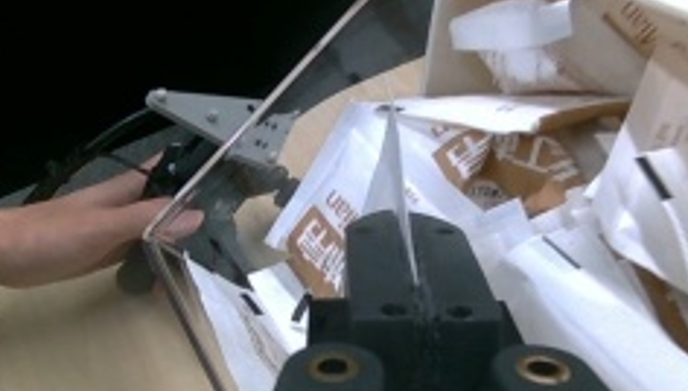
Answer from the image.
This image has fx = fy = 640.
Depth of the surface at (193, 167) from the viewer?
Roughly 346 mm.
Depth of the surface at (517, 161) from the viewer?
Roughly 156 mm.
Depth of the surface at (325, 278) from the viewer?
Roughly 176 mm.
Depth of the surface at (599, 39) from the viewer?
Roughly 155 mm.
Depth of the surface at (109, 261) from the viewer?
Roughly 379 mm.
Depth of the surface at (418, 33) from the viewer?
Roughly 193 mm.
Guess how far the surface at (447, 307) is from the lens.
Roughly 79 mm.
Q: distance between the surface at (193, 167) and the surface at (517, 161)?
Roughly 227 mm.
